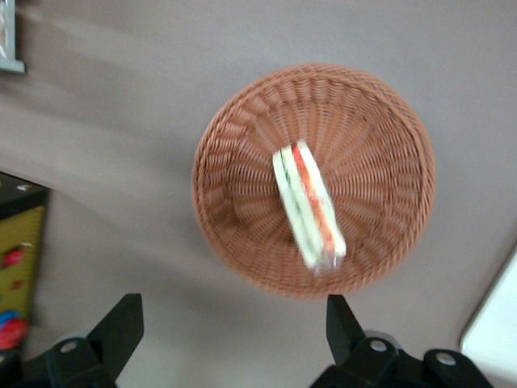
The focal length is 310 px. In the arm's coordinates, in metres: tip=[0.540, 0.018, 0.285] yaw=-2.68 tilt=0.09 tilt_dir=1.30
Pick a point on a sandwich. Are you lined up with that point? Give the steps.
Sandwich: pixel (309, 205)
Where the gripper would land: (262, 190)
Error right in the picture ≈ 0.055 m
Error up in the picture ≈ -0.001 m
Picture right, in the arm's axes = (cos(yaw), sin(yaw)) = (cos(-2.68), sin(-2.68)) = (-0.895, -0.445)
Picture up, in the arm's axes = (-sin(yaw), cos(yaw)) = (0.445, -0.895)
Move = error right · picture right + error up · picture up = 0.055 · (-0.895, -0.445) + (-0.001) · (0.445, -0.895) = (-0.050, -0.024) m
Goal = tip + move = (0.540, 0.018) + (-0.050, -0.024) = (0.490, -0.006) m
Length of the move = √((-0.050)² + (-0.024)²) = 0.055 m
Lined up (within 0.02 m)? 0.055 ≥ 0.02, so no
